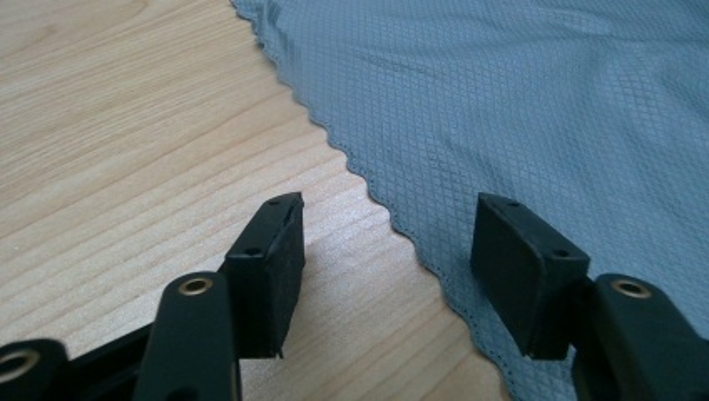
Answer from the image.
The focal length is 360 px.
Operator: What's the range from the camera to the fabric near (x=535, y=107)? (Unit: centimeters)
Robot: 14.1 centimeters.
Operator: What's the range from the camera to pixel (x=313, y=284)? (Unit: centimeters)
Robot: 10.6 centimeters.
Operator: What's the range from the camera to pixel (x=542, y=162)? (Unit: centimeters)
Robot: 12.9 centimeters.
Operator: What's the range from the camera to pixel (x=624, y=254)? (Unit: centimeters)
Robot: 11.1 centimeters.
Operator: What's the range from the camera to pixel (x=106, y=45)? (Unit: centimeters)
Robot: 16.3 centimeters.
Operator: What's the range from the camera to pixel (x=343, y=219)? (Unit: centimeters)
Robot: 11.7 centimeters.
